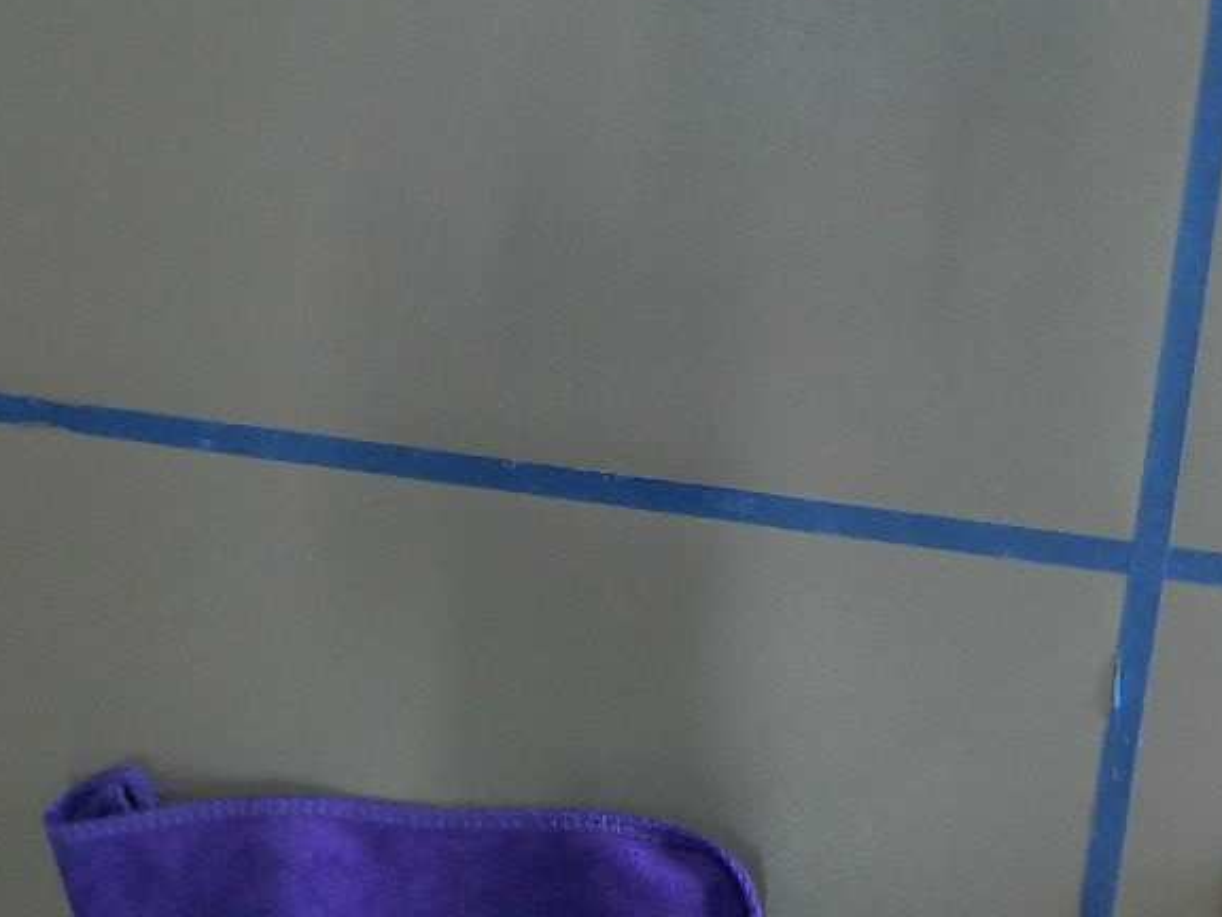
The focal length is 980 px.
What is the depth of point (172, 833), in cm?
30.6
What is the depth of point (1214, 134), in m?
0.28
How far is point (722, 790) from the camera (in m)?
0.30
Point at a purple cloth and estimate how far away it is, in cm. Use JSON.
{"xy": [255, 854], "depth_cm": 30.5}
